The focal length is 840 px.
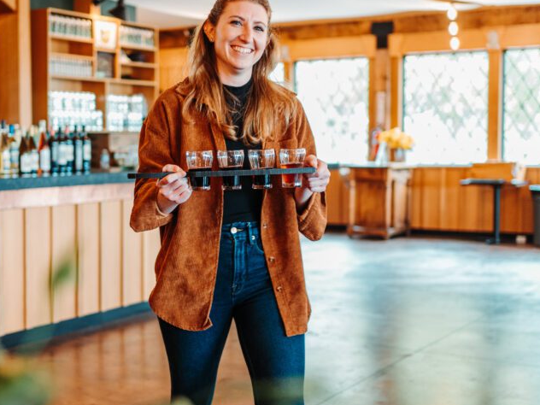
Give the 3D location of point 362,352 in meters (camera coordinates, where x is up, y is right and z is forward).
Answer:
(-0.89, 0.55, 4.99)

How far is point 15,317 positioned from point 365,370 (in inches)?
76.8

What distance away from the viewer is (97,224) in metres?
5.40

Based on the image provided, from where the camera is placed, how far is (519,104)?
10978 millimetres

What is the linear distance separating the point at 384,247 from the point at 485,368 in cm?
544

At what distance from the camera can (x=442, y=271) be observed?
26.9ft

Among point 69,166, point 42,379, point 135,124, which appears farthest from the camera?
point 135,124

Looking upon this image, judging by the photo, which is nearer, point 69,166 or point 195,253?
point 195,253

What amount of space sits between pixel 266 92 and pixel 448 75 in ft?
31.3

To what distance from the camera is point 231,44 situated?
219 cm

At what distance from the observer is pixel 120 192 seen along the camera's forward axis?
218 inches

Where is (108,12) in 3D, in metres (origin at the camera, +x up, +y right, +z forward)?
(2.27, -1.93, 9.87)

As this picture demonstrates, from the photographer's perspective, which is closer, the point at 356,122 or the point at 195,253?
the point at 195,253

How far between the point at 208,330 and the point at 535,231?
346 inches

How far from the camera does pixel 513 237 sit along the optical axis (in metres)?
11.0

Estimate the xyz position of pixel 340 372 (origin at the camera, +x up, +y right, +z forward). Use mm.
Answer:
(-917, 380, 4562)

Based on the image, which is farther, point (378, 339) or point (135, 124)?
point (135, 124)

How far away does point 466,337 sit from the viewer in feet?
17.7

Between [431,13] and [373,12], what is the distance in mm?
765

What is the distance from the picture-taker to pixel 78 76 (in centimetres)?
897

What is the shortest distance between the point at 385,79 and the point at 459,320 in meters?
6.28

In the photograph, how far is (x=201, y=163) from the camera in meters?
2.15

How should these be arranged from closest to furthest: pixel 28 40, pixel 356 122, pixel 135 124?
pixel 28 40
pixel 135 124
pixel 356 122
